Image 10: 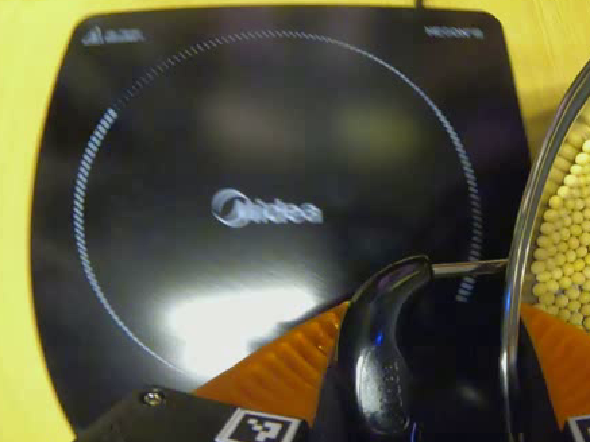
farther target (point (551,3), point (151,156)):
Point (551,3).
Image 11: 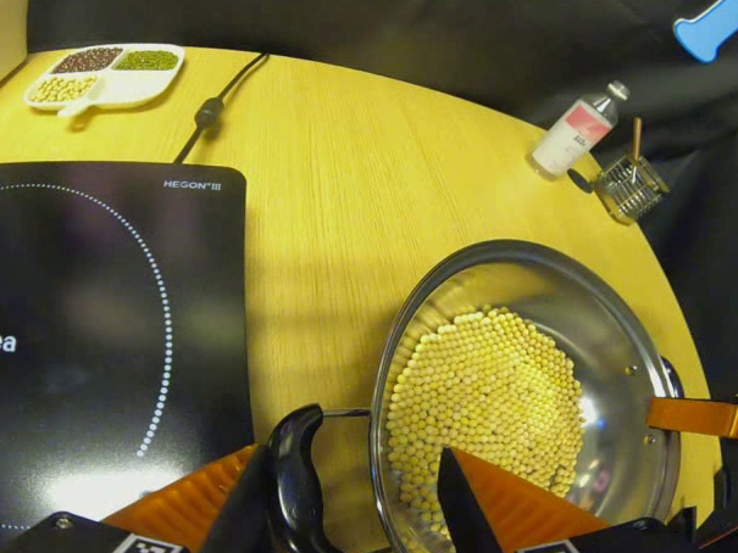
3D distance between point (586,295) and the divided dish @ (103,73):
53.1cm.
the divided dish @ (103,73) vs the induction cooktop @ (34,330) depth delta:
16.5cm.
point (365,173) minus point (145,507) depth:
28.6cm.
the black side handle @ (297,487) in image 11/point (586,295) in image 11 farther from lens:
Point (586,295) in image 11.
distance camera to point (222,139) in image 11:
32.0cm.
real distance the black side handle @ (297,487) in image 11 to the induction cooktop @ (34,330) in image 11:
14.2cm.
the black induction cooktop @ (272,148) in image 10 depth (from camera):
20.0cm.
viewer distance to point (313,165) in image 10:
19.7cm.
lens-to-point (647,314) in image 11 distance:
45.7cm.
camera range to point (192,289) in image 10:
19.0cm.
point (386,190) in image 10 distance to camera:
19.2cm.
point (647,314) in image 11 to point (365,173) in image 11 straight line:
44.8cm.
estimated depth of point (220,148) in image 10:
20.3cm.
